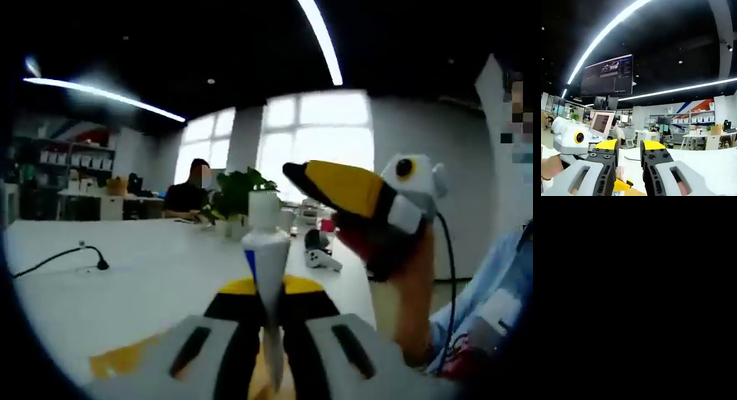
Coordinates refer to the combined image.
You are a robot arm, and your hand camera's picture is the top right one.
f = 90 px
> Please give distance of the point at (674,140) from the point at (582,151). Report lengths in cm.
519
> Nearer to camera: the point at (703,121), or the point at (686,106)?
point at (703,121)
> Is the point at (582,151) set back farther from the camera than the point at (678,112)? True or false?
false
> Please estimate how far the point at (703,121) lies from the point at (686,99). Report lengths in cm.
166
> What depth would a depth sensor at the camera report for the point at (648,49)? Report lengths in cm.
226
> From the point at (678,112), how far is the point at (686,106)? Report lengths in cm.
51
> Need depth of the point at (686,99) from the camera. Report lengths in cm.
493
